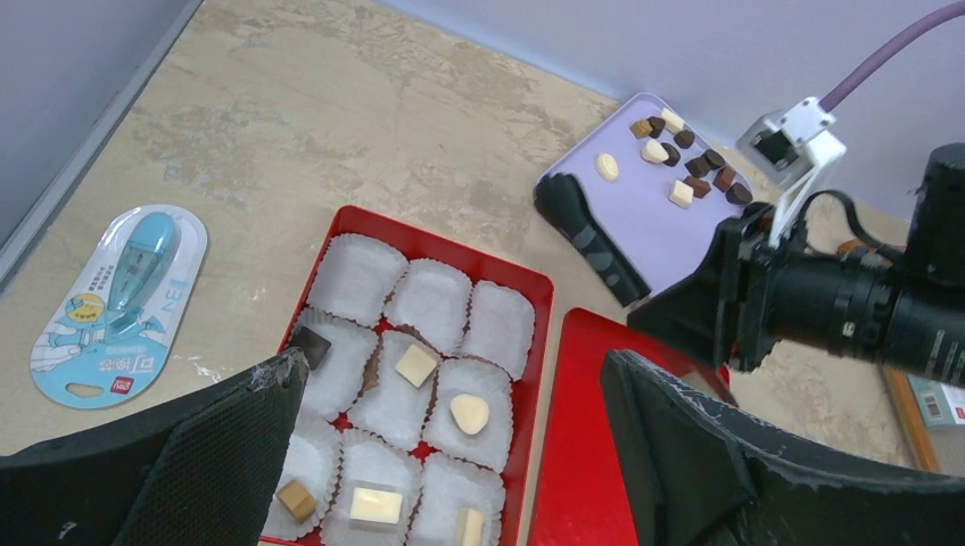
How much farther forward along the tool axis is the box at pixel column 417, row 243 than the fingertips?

The box at pixel column 417, row 243 is 9.4 in ahead.

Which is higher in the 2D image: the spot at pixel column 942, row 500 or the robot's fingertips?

In the 2D image, the robot's fingertips appear higher than the spot at pixel column 942, row 500.

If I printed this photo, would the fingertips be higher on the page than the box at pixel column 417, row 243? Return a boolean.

False.

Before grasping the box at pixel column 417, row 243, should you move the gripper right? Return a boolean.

false

